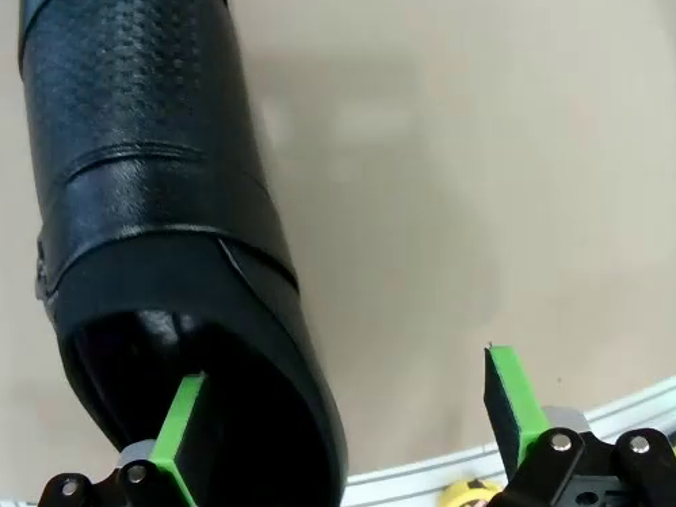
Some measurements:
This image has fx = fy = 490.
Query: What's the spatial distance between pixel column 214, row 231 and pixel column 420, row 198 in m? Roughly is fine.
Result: 0.11
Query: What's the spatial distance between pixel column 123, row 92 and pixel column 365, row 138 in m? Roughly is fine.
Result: 0.10
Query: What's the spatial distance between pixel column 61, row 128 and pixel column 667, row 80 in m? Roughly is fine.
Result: 0.26
